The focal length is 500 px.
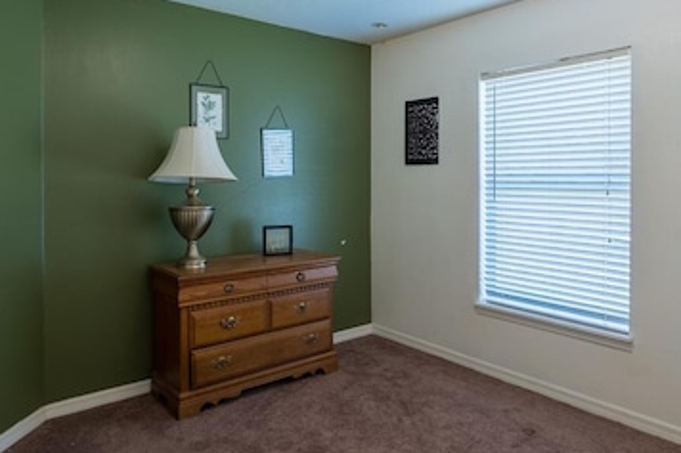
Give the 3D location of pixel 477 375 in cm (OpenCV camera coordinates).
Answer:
(85, 93, 331)

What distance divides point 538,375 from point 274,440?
1595 mm

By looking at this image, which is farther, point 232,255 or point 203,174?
point 232,255

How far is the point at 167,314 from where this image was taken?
2.74 metres

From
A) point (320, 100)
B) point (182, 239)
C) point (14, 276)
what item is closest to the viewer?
point (14, 276)

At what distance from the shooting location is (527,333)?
10.2 feet

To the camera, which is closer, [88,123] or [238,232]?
[88,123]

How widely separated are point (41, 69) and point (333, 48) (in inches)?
80.5

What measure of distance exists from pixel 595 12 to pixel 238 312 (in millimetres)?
2534

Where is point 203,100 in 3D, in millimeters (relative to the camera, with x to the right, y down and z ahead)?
(-879, -812, 3048)

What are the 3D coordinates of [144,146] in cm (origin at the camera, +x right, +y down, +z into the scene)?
(-116, -48, 283)

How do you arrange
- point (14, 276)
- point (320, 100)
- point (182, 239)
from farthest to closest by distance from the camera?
point (320, 100) > point (182, 239) > point (14, 276)

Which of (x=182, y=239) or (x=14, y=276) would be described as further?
(x=182, y=239)

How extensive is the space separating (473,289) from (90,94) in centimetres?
263

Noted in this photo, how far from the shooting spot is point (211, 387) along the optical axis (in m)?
2.73

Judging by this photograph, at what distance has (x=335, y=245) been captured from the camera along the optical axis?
3.87m

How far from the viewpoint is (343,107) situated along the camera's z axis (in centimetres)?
380

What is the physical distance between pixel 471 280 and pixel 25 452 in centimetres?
264

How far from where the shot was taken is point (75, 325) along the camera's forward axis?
106 inches

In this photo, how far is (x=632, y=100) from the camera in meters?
2.55

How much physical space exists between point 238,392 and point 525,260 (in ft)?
6.10

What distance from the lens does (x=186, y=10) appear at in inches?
114

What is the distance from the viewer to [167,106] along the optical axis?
290cm
